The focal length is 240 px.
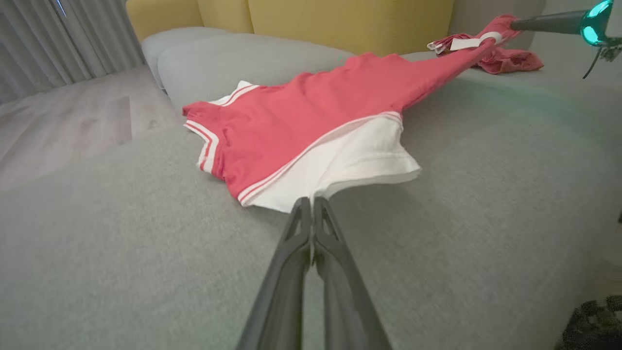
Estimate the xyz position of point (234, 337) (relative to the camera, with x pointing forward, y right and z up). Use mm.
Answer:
(128, -42, -83)

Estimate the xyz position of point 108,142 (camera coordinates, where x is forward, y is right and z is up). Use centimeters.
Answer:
(121.4, -106.4, 22.3)

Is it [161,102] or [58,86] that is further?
[58,86]

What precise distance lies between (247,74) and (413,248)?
2.027ft

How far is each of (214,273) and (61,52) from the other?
3.70 meters

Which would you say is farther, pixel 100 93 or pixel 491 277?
pixel 100 93

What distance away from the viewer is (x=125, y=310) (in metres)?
0.14

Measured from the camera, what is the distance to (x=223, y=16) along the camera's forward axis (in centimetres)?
171.3

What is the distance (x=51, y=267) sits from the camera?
0.17m

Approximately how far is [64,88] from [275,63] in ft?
10.27

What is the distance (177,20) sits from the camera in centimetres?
210.4

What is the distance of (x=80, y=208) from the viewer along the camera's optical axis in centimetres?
22.1

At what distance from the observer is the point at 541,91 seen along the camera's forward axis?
0.34m

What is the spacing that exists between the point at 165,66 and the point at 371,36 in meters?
0.87

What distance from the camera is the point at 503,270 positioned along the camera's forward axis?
152 millimetres

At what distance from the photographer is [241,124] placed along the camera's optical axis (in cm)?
29.2

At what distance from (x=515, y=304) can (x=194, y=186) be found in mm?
262

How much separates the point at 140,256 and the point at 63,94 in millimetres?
3197

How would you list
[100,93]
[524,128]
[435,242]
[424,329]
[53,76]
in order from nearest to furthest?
1. [424,329]
2. [435,242]
3. [524,128]
4. [100,93]
5. [53,76]

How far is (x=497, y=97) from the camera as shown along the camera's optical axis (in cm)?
32.9

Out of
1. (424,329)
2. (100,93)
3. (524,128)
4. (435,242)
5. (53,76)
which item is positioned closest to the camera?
(424,329)

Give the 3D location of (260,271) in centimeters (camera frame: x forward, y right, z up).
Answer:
(15.8, -3.3, -5.8)

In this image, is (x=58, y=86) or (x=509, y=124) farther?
(x=58, y=86)
